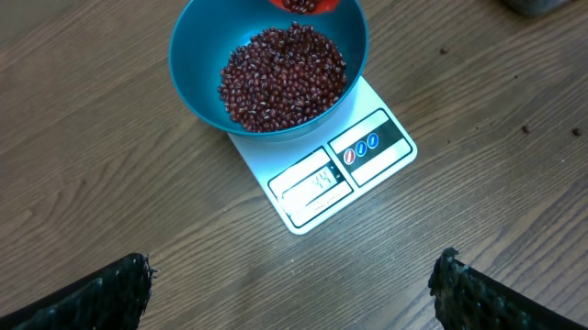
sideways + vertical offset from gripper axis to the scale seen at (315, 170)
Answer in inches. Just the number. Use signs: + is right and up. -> 0.8, -2.5
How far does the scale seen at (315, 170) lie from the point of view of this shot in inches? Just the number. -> 11.8
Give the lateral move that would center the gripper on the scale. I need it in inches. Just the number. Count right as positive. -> 0.8
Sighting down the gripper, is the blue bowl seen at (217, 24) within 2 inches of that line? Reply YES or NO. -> NO
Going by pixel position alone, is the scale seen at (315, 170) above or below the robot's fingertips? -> above
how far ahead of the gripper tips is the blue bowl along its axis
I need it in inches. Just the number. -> 10.0
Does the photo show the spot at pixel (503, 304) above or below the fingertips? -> below
